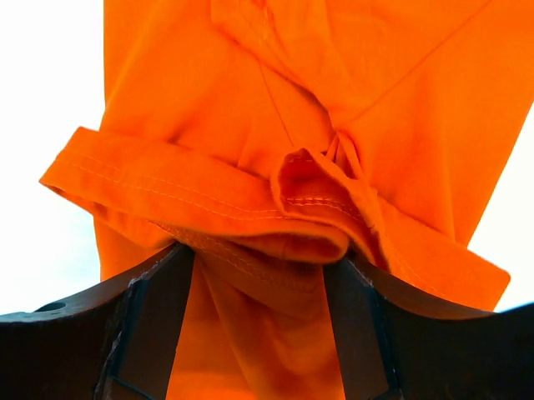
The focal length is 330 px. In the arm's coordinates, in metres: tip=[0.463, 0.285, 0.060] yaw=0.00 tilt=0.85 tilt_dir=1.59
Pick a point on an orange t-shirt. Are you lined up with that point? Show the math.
Orange t-shirt: at (250, 108)
Where the gripper would land if lowered vertically: (257, 244)
Offset right in the picture: about -0.003 m
Offset up in the picture: about 0.063 m
Picture right, in the arm's axes = (cos(yaw), sin(yaw)) = (cos(0.00), sin(0.00)) = (1.000, 0.000)
Picture up, in the arm's axes = (-sin(yaw), cos(yaw)) = (0.000, 1.000)
Move = offset right * picture right + offset up * picture up = -0.003 * (1.000, 0.000) + 0.063 * (0.000, 1.000) = (-0.003, 0.063) m
New position = tip + move = (0.463, 0.285) + (-0.003, 0.063) = (0.460, 0.348) m
Length of the move = sqrt((-0.003)^2 + 0.063^2) = 0.063 m
Lined up (within 0.02 m)? 0.063 >= 0.02, so no
